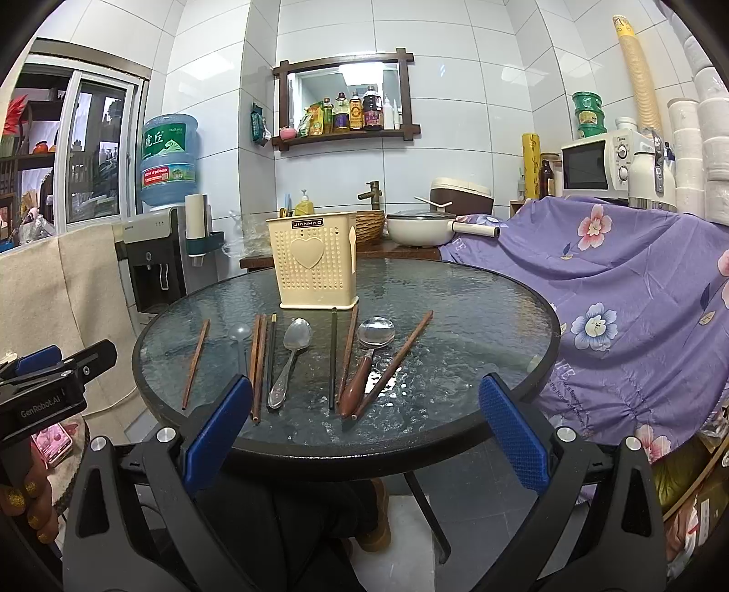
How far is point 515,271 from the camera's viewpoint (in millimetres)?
832

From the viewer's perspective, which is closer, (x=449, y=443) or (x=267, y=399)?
(x=449, y=443)

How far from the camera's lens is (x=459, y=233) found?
100.1 cm

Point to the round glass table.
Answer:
(479, 310)

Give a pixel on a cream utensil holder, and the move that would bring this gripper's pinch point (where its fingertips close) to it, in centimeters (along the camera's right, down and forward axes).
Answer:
(316, 260), offset (-7.7, -8.9, 31.1)

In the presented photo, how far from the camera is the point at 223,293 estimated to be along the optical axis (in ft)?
1.976

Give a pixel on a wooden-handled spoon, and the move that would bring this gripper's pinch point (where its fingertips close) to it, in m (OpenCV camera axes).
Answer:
(367, 364), offset (0.002, 0.035, 0.150)

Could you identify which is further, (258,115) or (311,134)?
(311,134)

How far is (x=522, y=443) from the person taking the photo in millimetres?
67

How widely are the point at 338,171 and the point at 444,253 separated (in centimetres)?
74.8

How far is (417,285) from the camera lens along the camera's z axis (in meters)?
0.587

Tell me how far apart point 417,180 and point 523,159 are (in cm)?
58.2

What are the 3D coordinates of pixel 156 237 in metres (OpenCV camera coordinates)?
(-0.780, -0.210, 0.826)

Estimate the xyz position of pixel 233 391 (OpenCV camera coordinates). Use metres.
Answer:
(-0.048, 0.036, 0.091)

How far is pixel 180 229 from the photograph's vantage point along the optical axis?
0.871 meters

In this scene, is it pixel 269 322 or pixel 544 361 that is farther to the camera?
pixel 269 322

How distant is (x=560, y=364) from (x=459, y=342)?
48.1 centimetres

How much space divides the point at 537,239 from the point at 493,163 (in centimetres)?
64.0

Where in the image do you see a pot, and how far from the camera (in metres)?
(419,227), 0.991 metres

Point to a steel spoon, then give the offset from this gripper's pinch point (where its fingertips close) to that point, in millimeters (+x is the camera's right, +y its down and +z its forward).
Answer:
[294,347], offset (-85, 28, 200)

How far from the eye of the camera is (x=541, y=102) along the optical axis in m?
1.022

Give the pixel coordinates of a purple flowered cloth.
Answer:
(614, 296)

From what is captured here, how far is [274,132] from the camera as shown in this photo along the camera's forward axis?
4.289ft
